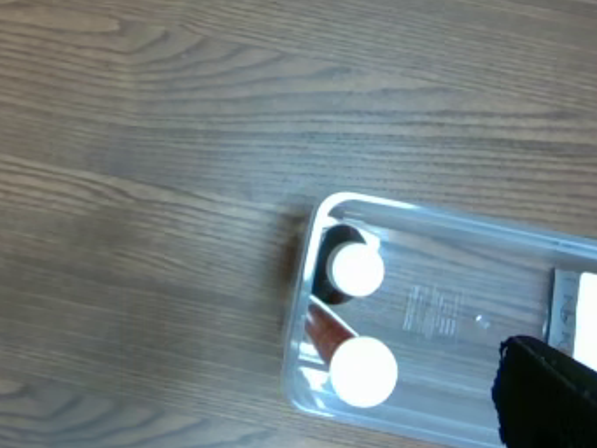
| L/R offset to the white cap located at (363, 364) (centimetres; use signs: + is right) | +7.1 |
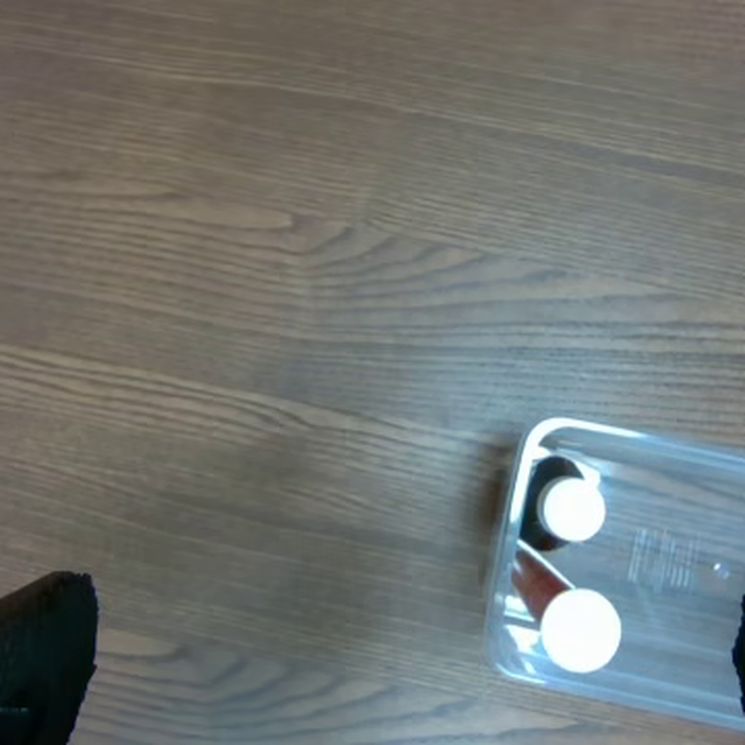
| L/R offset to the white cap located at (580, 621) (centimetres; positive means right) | +7.1 |
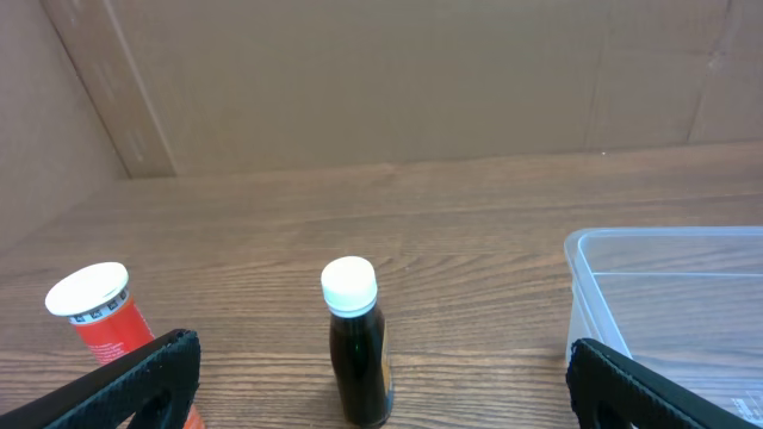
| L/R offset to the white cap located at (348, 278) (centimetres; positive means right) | -1.8 |
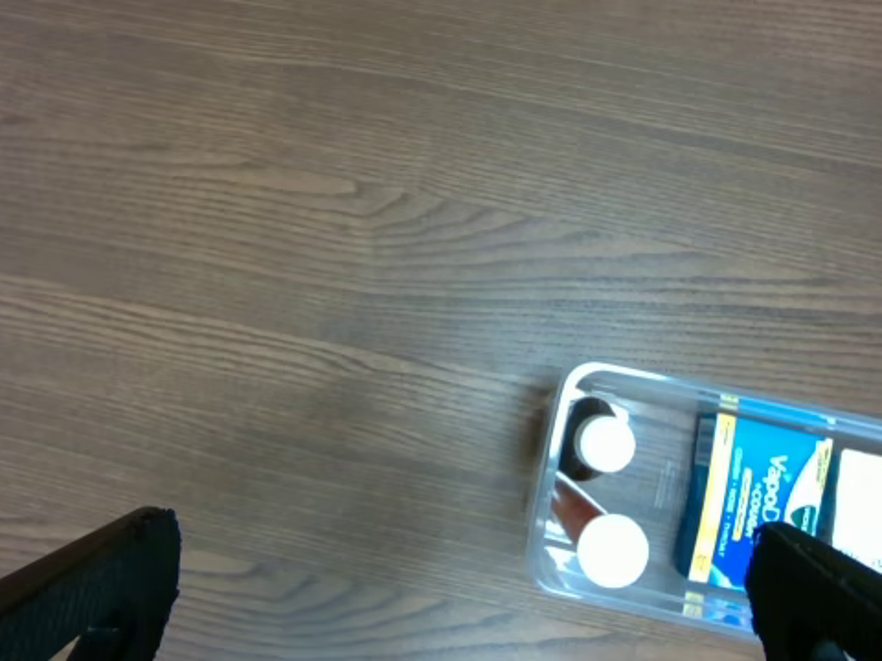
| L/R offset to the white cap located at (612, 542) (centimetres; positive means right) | +7.3 |
